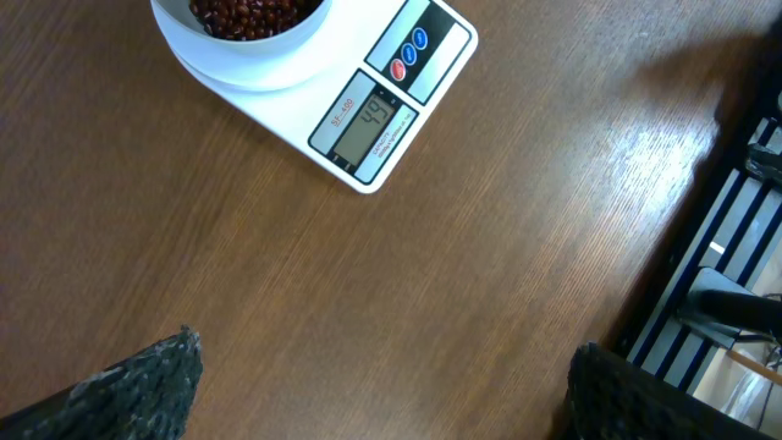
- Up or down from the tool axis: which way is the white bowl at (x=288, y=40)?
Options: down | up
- up
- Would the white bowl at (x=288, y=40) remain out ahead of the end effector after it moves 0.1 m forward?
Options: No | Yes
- Yes
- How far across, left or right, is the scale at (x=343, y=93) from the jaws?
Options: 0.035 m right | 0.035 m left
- 0.035 m left
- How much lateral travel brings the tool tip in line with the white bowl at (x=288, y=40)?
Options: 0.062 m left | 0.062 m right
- 0.062 m left
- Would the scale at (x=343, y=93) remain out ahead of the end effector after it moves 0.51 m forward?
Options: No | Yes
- No
